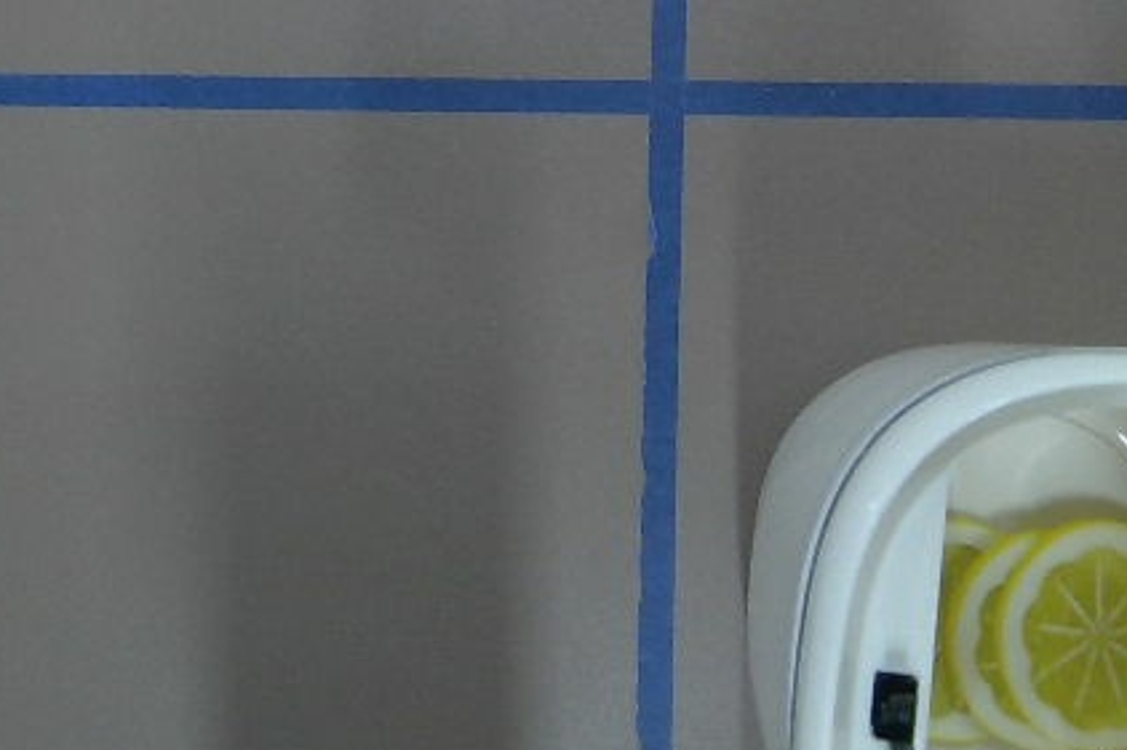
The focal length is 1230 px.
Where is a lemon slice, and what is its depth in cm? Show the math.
Pixel: (1096, 620)
Edges: (1076, 525), (1119, 748)
Apparent span = √((1119 − 1076)² + (748 − 525)²) = 227 px
True span ≈ 6.0 cm
Distance = focal length × true span / apparent span = 1230 × 6.0 / 227 = 32.5 cm
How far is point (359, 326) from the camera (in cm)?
36.3
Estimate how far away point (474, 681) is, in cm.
35.4
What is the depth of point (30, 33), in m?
0.376
